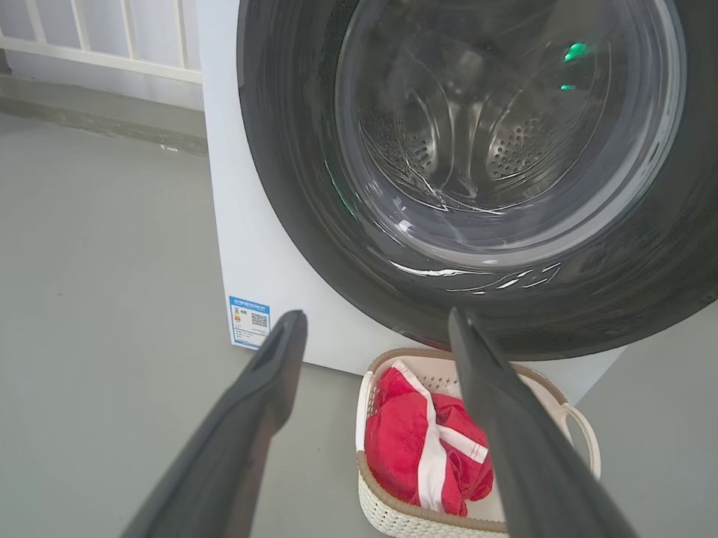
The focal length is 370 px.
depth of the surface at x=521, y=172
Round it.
about 17 in

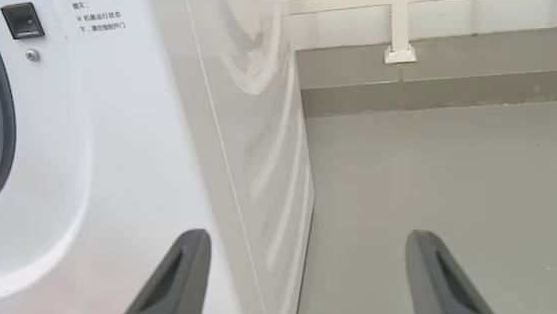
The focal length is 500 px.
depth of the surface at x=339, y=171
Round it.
about 41 in

